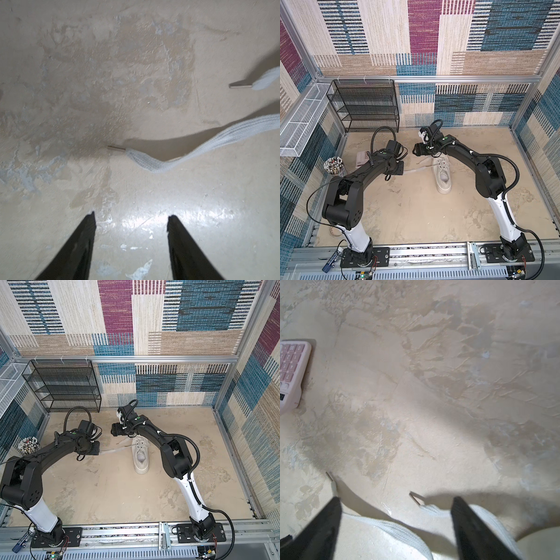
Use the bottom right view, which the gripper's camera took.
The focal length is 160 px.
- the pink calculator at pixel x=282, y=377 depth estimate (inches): 9
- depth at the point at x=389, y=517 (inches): 7
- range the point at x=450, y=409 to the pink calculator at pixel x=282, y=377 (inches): 11
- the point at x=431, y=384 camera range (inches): 7
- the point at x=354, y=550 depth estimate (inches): 8
